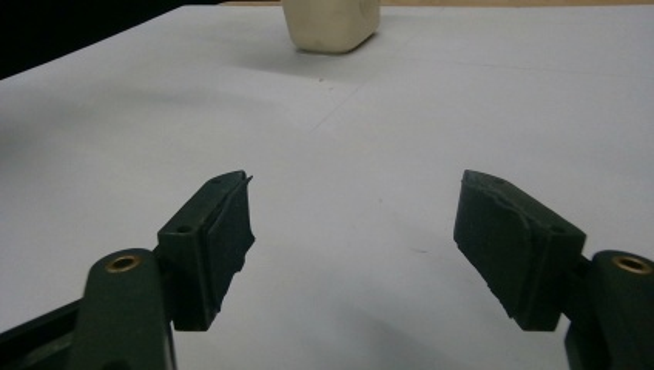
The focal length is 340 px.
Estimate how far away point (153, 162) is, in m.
0.24
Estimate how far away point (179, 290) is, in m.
0.07
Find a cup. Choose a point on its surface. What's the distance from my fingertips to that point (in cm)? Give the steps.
Where the fingertips would meet: at (352, 204), depth: about 11.2 cm
Cup: at (332, 23), depth: about 31.3 cm
Ahead = object depth - fingertip depth = 31.3 - 11.2 = 20.1 cm
Right of the fingertips: about -0.3 cm
Down from the fingertips: about -15.7 cm
Straight-line distance = sqrt(ahead^2 + right^2 + down^2) = sqrt(20.1^2 + (-0.3)^2 + (-15.7)^2) = 25.5 cm
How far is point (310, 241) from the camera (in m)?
0.17
